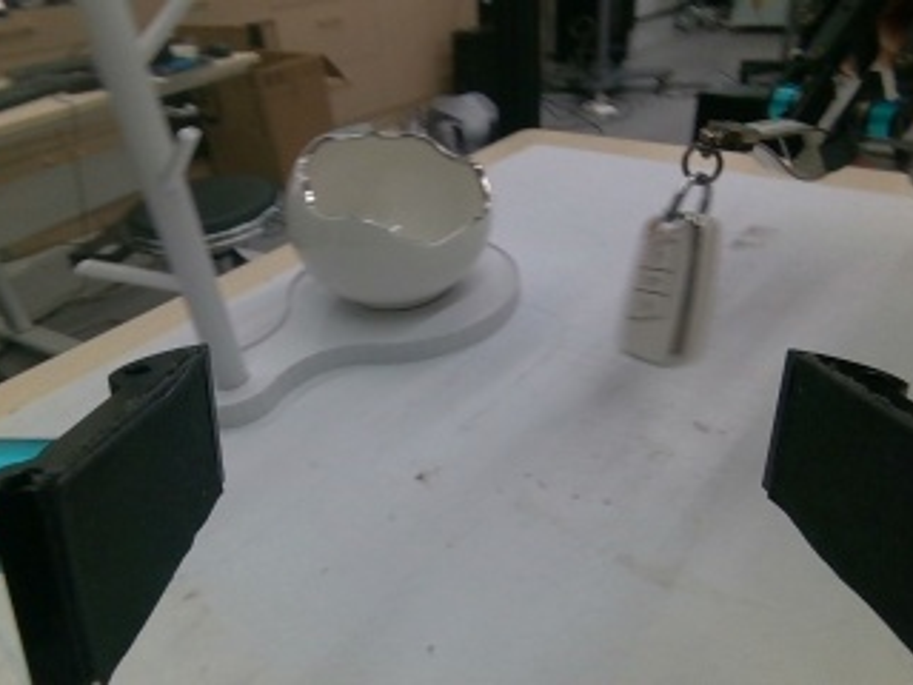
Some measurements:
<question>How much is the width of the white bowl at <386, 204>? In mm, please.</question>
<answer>approx. 127 mm</answer>
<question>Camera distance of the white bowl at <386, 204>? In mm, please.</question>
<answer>approx. 456 mm</answer>
